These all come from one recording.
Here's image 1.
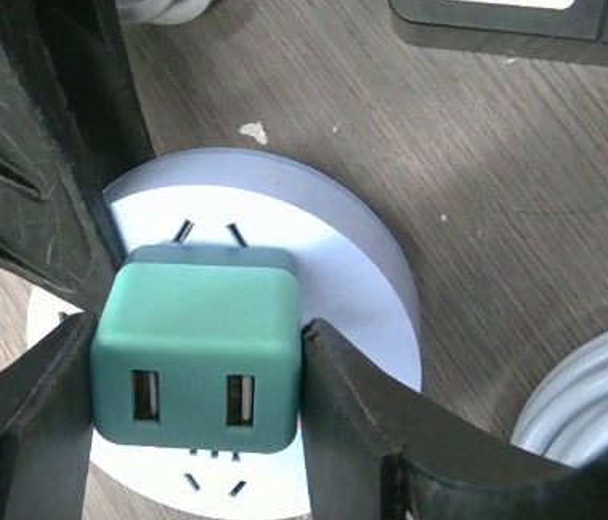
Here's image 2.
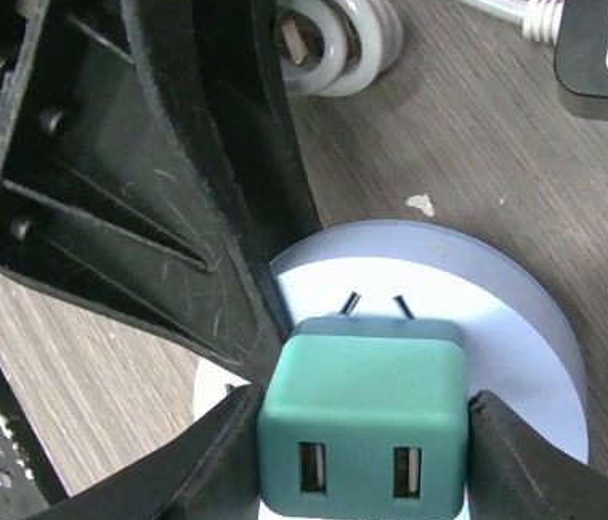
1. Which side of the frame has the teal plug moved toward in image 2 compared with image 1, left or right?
right
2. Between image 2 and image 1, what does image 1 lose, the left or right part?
left
